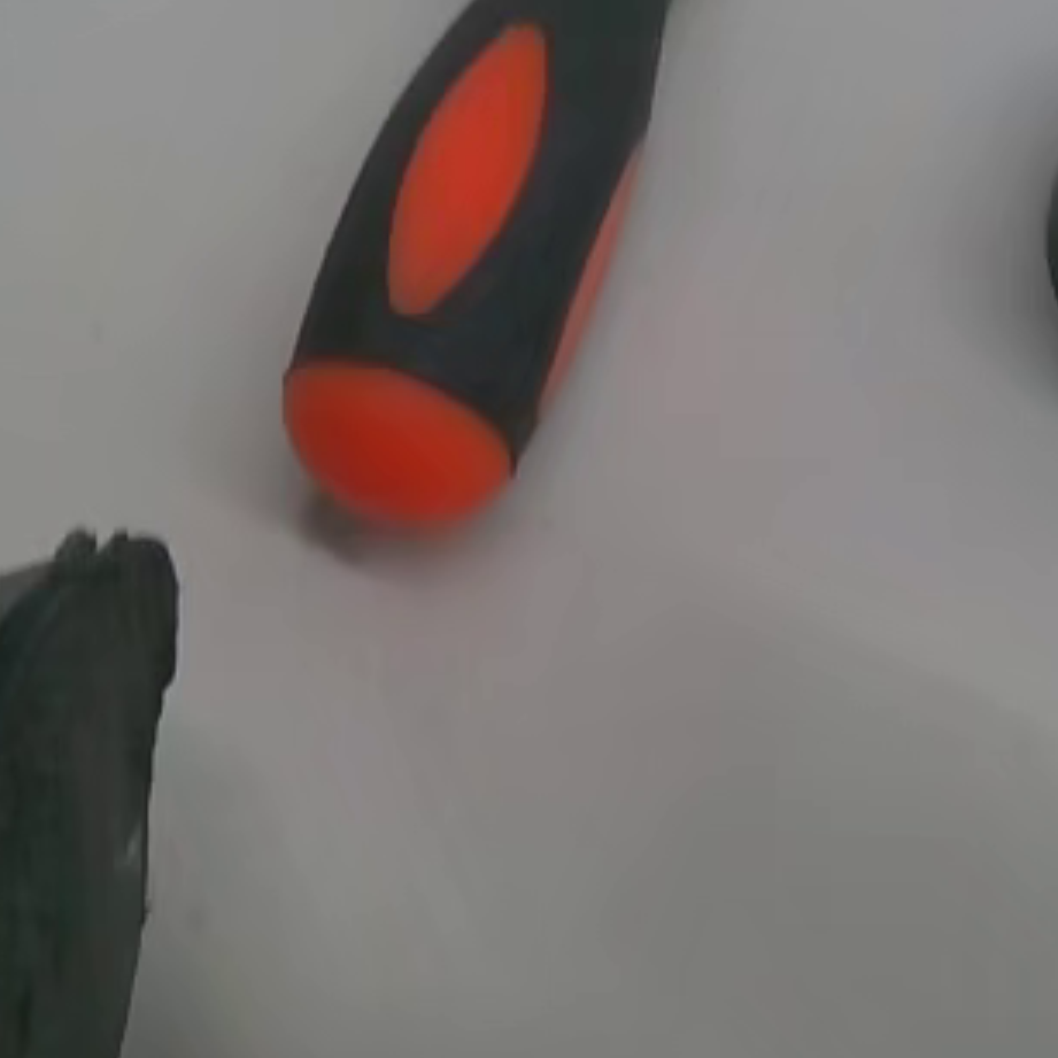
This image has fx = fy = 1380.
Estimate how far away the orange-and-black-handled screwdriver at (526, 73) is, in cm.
14.0
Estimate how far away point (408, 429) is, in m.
0.125
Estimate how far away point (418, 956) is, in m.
0.117
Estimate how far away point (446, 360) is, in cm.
12.4
